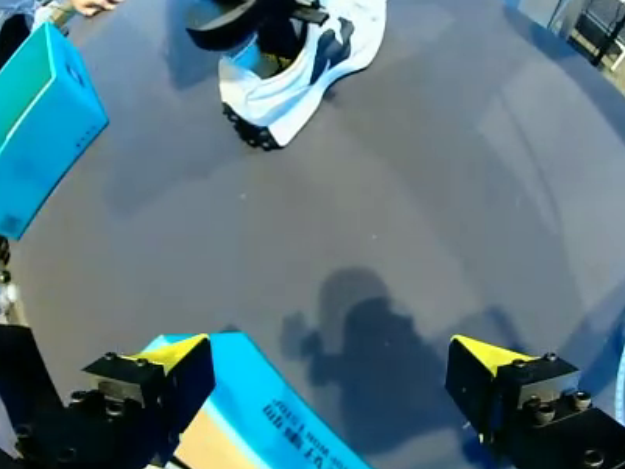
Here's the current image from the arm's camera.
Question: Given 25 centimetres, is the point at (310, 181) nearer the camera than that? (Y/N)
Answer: N

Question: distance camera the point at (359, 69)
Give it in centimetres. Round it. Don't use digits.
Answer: thirty-nine centimetres

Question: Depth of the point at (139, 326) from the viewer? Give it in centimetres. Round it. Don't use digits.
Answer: thirty-six centimetres

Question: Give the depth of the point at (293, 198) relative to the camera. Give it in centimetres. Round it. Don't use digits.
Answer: thirty-six centimetres

